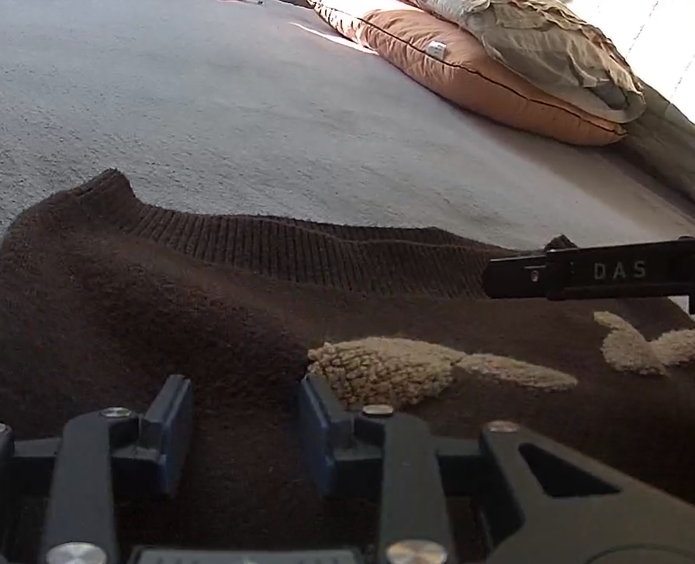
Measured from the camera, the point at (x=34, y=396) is thirteen centimetres away.
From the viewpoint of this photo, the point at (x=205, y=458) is fourteen centimetres away.
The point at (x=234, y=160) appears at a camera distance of forty-one centimetres.
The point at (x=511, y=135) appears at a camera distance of eighty-two centimetres.
